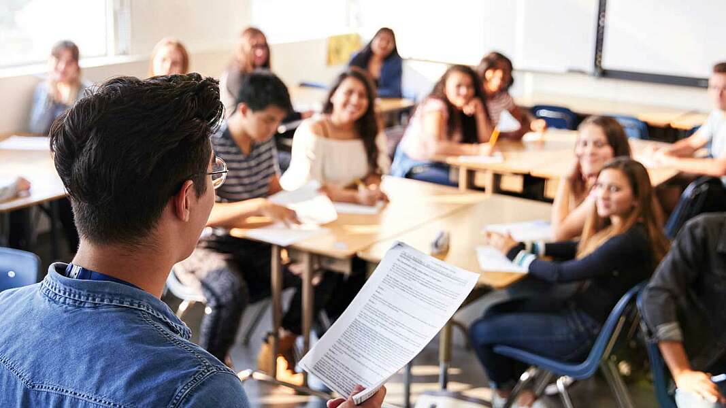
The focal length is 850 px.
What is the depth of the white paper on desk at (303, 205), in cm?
380.9
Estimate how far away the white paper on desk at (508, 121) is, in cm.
571.1
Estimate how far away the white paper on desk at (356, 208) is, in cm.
402.0
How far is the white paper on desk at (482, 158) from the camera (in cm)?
511.3
